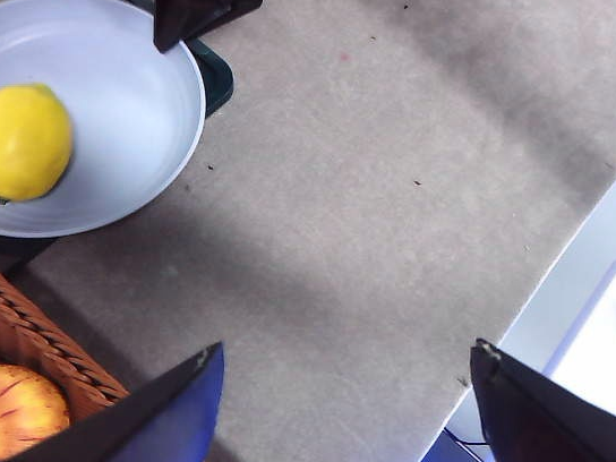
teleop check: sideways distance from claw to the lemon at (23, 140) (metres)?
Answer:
0.208m left
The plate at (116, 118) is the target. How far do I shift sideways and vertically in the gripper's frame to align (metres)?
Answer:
0.180m left, then 0.031m up
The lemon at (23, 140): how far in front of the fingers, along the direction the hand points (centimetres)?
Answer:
About 21.9cm
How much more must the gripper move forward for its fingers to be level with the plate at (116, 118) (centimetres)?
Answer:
About 29.5cm
